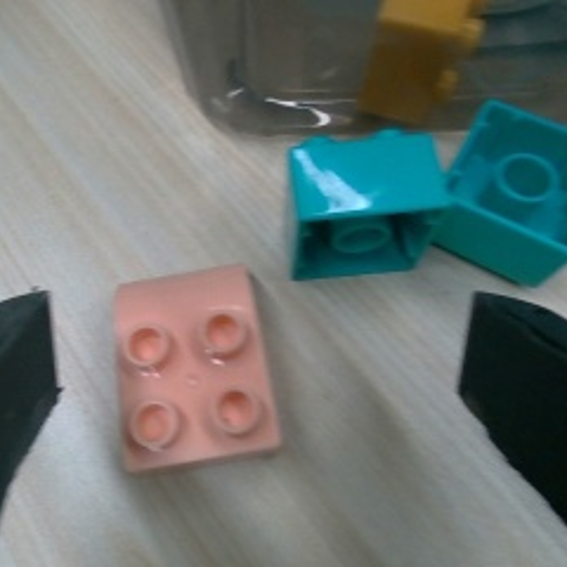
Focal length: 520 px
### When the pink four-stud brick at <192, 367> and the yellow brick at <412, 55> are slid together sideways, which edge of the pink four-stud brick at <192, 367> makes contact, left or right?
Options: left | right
right

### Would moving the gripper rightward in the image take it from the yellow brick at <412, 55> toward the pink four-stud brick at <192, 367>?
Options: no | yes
no

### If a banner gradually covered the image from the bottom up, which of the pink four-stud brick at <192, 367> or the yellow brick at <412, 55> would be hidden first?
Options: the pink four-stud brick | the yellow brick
the pink four-stud brick

